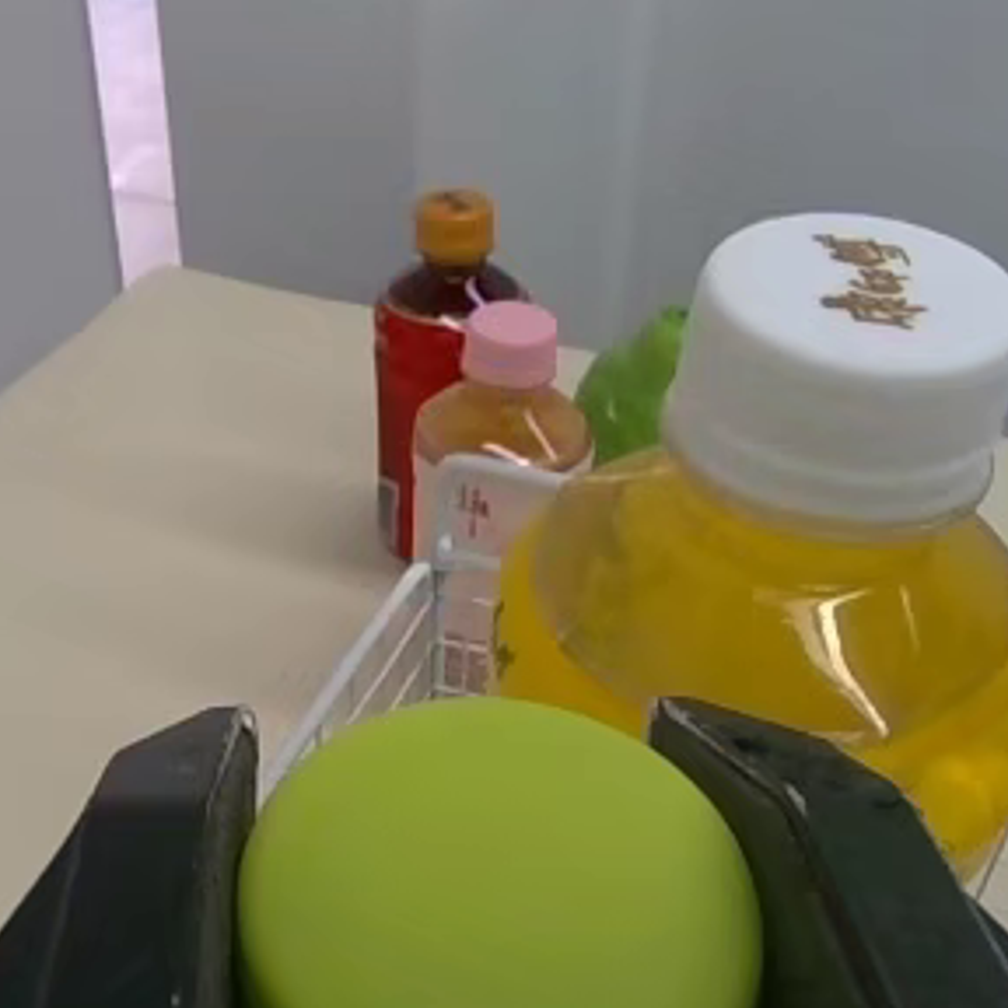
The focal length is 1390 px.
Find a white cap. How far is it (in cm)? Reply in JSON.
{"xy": [859, 400], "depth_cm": 10.5}
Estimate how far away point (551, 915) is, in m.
0.075
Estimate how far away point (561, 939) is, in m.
0.074
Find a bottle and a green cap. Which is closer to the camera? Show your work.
Bottle: at (421, 313), depth ≈ 51.4 cm
Green cap: at (498, 918), depth ≈ 7.5 cm
Depths: 7.5 < 51.4
Answer: green cap
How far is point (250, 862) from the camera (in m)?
0.079
